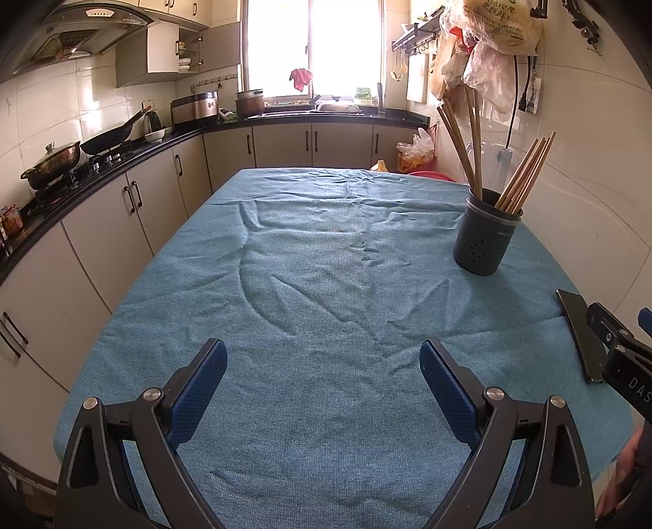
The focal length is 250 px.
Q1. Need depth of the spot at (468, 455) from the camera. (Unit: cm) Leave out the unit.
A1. 12.7

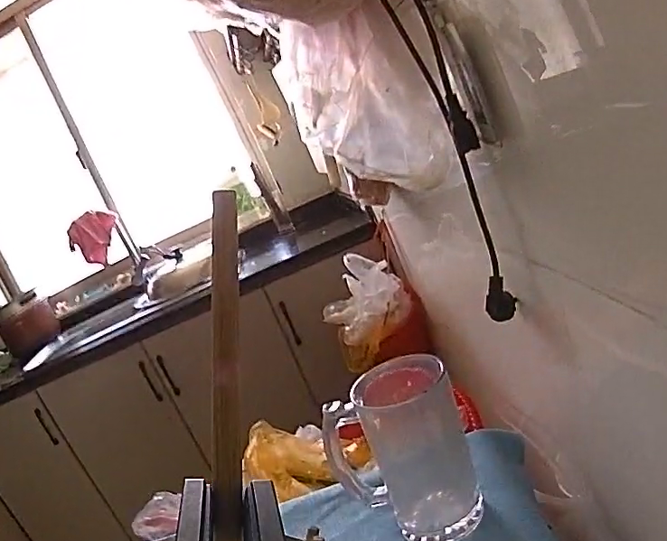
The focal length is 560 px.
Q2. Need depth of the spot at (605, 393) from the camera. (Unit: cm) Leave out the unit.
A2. 47.0

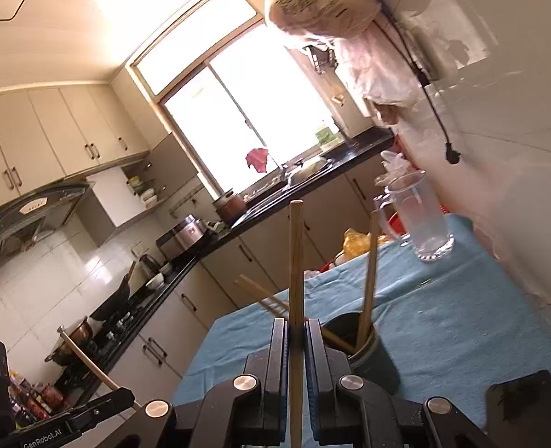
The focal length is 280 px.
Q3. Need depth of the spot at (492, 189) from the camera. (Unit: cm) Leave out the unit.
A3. 46.7

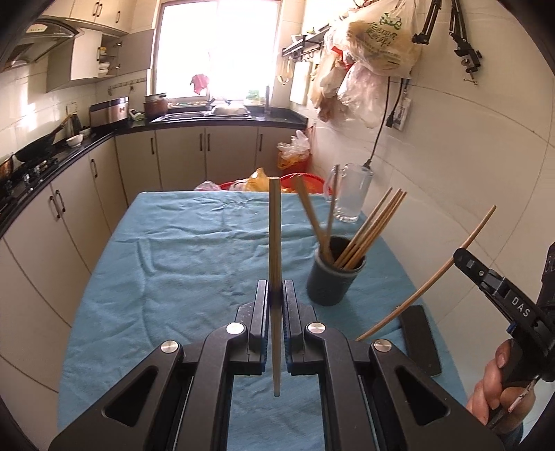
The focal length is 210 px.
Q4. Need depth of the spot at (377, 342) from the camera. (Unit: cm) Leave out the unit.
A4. 6.5

